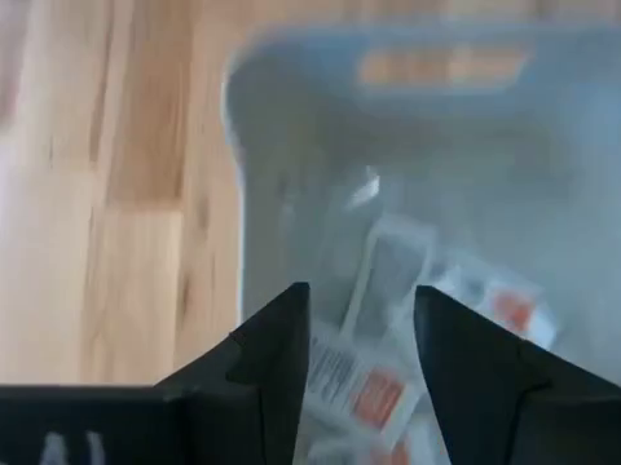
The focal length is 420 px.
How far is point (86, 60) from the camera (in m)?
0.217
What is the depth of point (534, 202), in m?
0.189
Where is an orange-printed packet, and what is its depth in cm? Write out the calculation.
Pixel: (361, 395)
Edge pixels: (332, 423), (373, 352)
Span in pixels = √((373 − 332)² + (423 − 352)²) = 82 px
Actual span ≈ 3.4 cm
Distance from the camera = focal length × actual span / span in pixels = 420 × 3.4 / 82 = 17.4 cm
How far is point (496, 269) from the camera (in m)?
0.184
